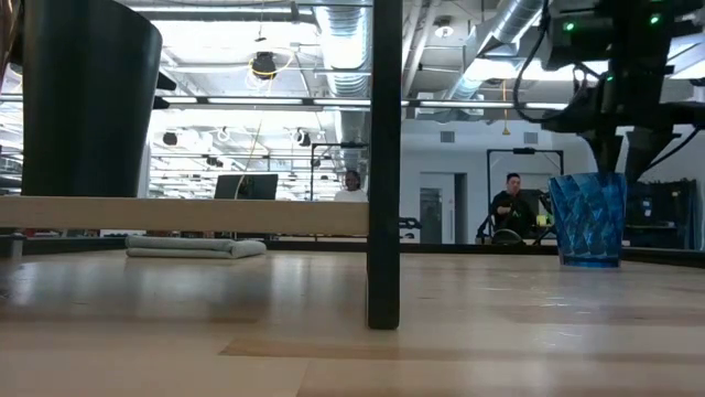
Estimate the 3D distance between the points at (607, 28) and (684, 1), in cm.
7.8
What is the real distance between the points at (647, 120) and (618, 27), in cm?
11.9
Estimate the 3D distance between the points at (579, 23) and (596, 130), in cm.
12.5
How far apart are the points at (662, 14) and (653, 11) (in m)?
0.010
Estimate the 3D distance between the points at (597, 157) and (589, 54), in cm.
12.9
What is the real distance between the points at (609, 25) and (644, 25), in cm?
3.5
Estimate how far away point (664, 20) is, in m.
0.390
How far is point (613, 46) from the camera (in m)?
0.426
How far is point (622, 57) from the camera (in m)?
0.415
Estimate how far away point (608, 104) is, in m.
0.438
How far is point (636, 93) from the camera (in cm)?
41.4
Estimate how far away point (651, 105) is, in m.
0.414
